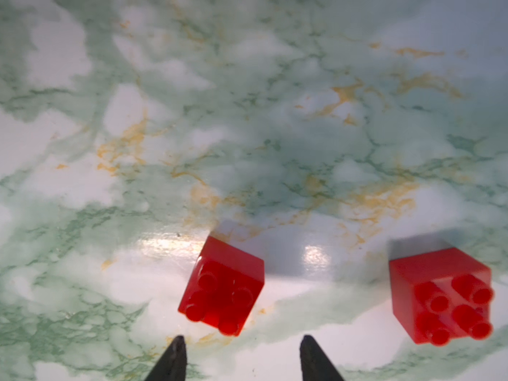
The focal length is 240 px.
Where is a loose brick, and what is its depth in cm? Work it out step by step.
Location: (222, 285)
Opposite edges: (191, 273), (254, 303)
Span in the image = sqrt((254 - 191)^2 + (303 - 273)^2) = 70 px
Real span: about 3.0 cm
Distance = focal length * real span / span in the image = 240 * 3.0 / 70 = 10.3 cm
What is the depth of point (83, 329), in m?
0.145
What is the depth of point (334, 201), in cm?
11.5
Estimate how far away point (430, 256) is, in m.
0.117
